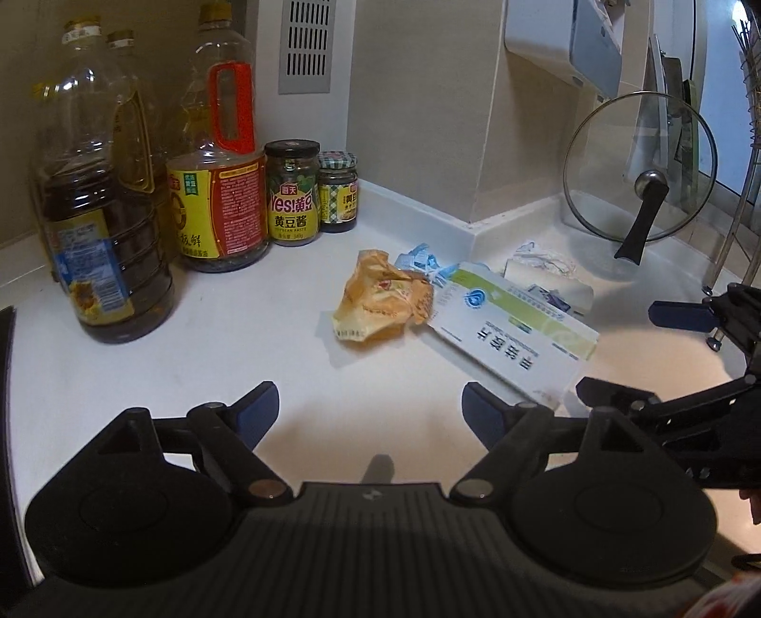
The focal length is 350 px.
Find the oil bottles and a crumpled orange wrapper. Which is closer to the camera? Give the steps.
Oil bottles: at (102, 214), depth: about 20.4 cm
Crumpled orange wrapper: at (380, 304), depth: about 26.0 cm
Depths: 20.4 < 26.0
Closer to the camera: oil bottles
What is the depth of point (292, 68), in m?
0.370
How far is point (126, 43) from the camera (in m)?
0.229
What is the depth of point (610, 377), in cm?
28.0
